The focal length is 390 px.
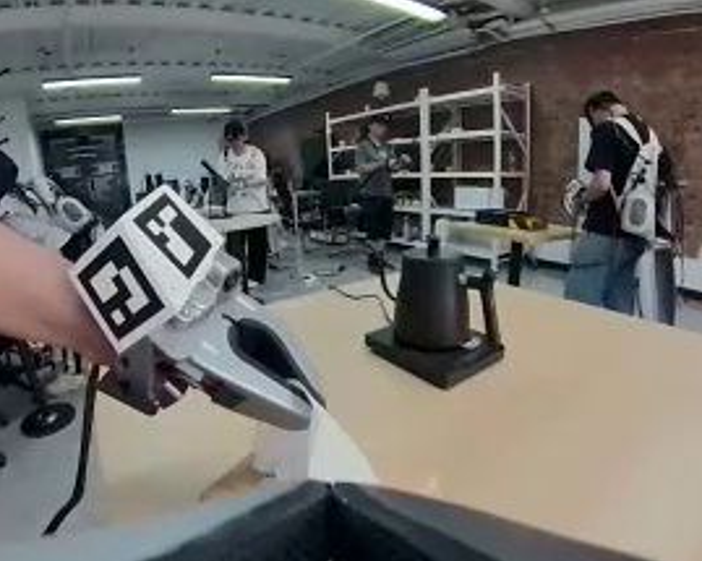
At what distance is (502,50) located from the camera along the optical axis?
3899mm

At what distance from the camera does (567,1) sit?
325.0 cm

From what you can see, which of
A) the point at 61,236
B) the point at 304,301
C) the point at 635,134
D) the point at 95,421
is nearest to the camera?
the point at 95,421

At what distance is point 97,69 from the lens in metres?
4.22

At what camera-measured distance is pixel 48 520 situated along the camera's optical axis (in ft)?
3.48

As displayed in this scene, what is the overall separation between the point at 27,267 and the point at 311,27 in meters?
4.90

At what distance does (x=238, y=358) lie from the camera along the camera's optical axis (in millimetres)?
262

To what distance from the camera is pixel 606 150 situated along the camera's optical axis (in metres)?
1.49

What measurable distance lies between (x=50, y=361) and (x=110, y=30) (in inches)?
140.14

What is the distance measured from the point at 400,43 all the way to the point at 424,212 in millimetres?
2065

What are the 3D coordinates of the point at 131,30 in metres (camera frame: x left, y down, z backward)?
(2.318, -2.715, -3.485)

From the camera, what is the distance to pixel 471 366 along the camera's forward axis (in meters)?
0.59

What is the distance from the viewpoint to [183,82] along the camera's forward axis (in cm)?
494.0

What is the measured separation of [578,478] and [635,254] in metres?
1.59

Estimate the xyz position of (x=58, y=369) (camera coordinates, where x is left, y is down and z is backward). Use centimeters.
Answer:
(168.6, 51.0, -192.2)

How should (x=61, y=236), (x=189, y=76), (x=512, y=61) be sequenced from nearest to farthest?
(x=61, y=236), (x=512, y=61), (x=189, y=76)

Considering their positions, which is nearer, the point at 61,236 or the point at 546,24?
the point at 61,236

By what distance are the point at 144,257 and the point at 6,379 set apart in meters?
2.49

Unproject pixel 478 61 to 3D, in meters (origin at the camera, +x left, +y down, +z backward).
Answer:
(-1.491, -2.531, -4.157)

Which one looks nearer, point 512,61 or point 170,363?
point 170,363

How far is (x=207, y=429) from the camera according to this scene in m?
0.48

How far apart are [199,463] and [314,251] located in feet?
15.66

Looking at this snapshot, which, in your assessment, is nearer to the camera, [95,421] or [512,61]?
[95,421]
